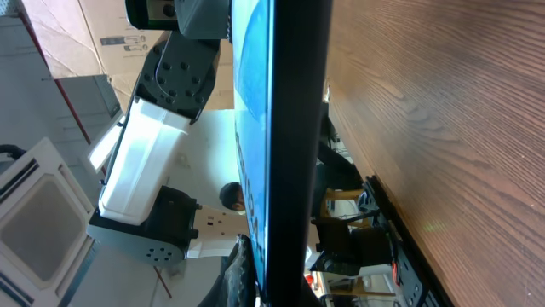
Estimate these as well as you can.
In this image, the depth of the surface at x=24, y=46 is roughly 291.0 cm.
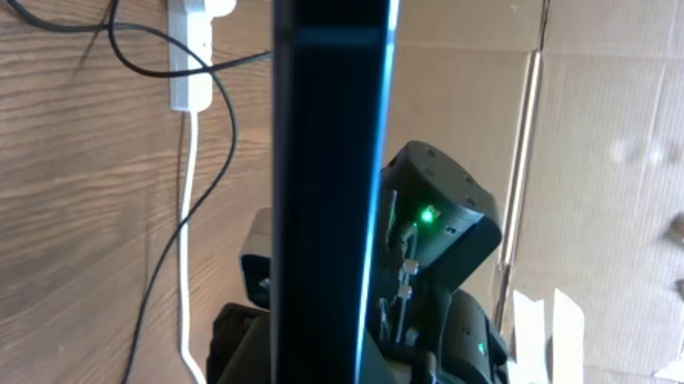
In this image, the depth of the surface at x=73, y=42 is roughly 35.9 cm.
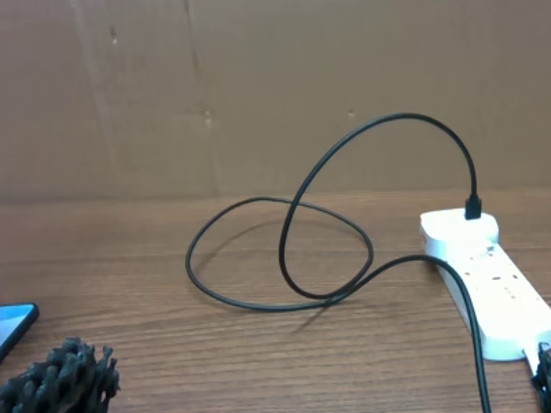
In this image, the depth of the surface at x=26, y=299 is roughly 46.8 cm.
